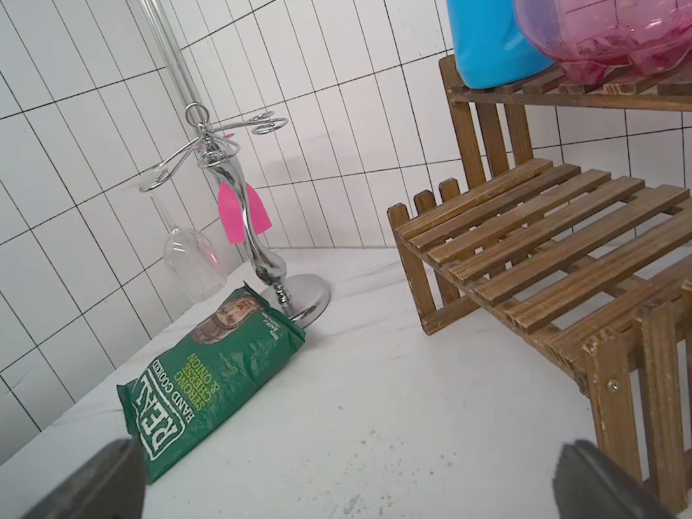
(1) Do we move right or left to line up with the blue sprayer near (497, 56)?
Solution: Right
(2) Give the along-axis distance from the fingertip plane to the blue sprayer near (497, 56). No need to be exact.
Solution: ~34 cm
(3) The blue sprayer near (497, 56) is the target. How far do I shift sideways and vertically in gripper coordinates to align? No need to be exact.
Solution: 13 cm to the right; 4 cm up
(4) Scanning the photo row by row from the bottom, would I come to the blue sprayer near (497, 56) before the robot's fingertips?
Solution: No
